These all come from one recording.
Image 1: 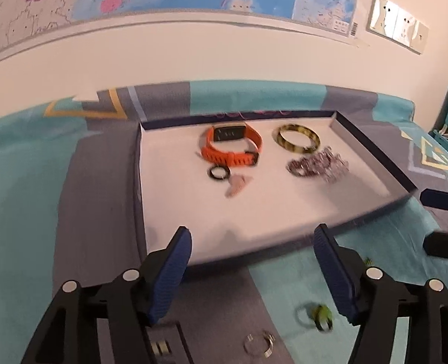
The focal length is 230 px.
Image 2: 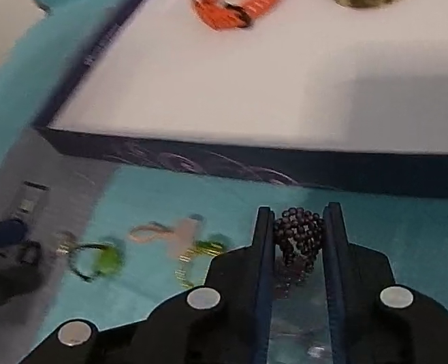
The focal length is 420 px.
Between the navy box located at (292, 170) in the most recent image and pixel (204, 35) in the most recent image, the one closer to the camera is the navy box located at (292, 170) in the most recent image.
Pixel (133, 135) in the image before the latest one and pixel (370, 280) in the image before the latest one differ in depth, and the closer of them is pixel (370, 280) in the image before the latest one.
